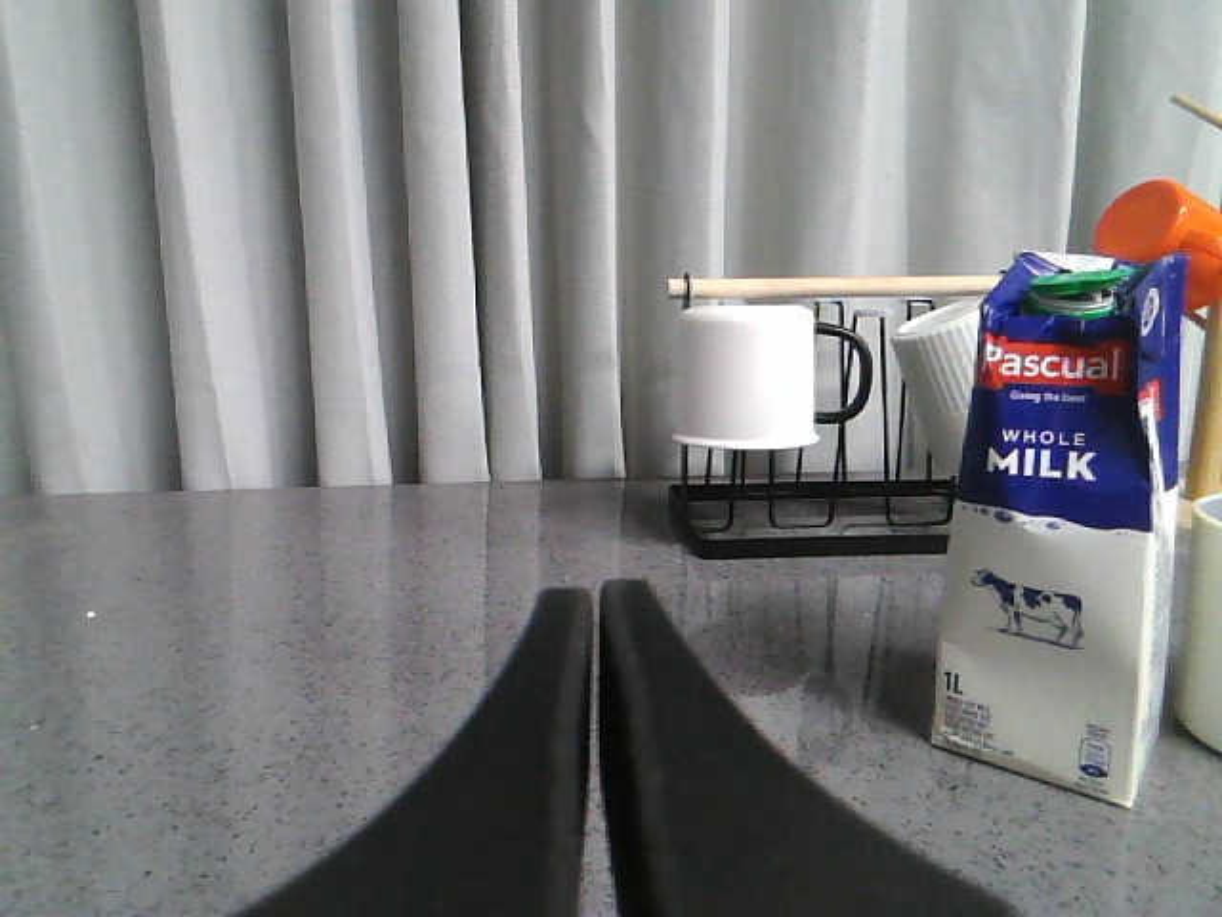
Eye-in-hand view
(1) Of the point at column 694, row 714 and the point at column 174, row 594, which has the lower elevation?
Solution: The point at column 174, row 594.
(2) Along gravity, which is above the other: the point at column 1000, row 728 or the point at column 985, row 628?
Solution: The point at column 985, row 628.
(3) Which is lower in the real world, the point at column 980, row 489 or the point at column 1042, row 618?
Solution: The point at column 1042, row 618.
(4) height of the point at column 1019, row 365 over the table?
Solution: 15.9 cm.
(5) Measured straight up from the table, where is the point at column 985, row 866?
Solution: 0.0 cm.
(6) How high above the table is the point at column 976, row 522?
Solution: 9.9 cm.
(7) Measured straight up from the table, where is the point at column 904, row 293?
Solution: 16.3 cm.
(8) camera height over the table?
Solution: 21.0 cm.
